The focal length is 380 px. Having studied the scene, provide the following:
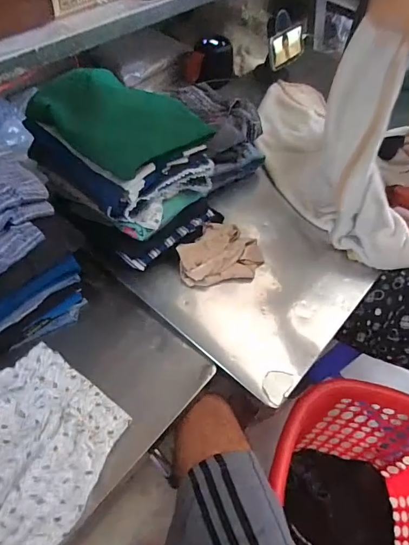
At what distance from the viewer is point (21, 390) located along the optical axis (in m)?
0.536

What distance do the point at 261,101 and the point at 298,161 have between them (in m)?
0.239

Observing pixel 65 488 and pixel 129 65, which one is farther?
pixel 129 65

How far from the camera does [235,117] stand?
2.521ft

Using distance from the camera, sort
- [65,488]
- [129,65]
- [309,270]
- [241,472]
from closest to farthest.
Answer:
[65,488], [241,472], [309,270], [129,65]

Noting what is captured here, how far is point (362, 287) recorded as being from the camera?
27.76 inches

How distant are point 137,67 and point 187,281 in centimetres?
82.9

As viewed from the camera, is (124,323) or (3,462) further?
(124,323)

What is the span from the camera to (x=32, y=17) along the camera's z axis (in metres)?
0.634

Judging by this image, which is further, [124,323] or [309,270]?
[309,270]

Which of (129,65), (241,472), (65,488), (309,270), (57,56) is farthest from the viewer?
(129,65)

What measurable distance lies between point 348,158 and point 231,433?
0.477 m

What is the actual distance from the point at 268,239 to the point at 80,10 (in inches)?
22.27

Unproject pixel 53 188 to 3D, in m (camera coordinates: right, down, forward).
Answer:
(-0.258, -0.144, 0.657)

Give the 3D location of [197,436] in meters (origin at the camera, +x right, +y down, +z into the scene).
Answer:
(-0.010, 0.231, 0.544)

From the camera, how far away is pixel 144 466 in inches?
38.26

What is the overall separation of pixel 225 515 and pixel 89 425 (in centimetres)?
20.9

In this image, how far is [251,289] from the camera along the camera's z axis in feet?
2.267

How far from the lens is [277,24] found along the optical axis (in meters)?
1.008

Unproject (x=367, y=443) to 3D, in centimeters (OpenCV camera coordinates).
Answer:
(37.7, 39.5, 88.8)

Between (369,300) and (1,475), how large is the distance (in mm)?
634

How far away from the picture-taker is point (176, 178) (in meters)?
0.588

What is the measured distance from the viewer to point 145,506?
94.2cm
